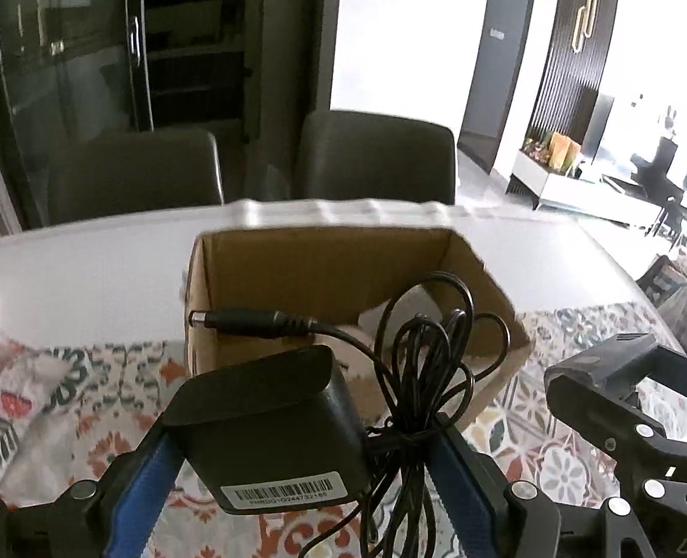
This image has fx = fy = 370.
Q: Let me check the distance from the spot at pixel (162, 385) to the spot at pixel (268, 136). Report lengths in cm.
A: About 146.9 cm
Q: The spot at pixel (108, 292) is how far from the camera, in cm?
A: About 42.3 cm
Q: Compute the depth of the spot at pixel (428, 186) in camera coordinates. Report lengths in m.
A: About 0.850 m
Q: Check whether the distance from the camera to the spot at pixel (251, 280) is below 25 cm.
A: No
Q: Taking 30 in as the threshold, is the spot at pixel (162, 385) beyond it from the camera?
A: No
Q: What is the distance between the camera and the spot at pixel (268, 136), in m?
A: About 1.577 m
